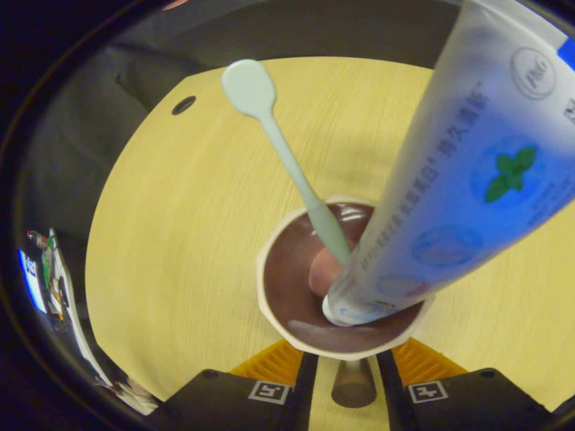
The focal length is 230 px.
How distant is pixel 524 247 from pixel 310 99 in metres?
0.33

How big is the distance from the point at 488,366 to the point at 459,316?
8.9 cm

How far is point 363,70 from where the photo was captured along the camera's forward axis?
0.847 feet

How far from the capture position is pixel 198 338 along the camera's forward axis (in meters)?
0.21

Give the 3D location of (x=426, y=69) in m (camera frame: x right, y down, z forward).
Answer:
(0.194, -0.280, 0.233)

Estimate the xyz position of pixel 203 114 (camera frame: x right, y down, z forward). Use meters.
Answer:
(-0.150, -0.186, 0.314)

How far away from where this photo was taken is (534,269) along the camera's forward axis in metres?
0.12

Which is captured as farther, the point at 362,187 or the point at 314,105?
the point at 314,105

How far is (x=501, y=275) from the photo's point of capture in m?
0.13

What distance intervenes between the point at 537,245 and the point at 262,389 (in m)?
0.29

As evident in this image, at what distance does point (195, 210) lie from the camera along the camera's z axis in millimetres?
250

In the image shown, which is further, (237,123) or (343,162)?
(237,123)

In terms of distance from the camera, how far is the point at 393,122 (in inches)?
8.41

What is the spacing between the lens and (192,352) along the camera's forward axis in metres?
0.20

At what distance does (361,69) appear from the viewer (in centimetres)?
26.0

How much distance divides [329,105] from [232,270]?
240 mm

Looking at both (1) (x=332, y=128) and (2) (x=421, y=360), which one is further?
(1) (x=332, y=128)
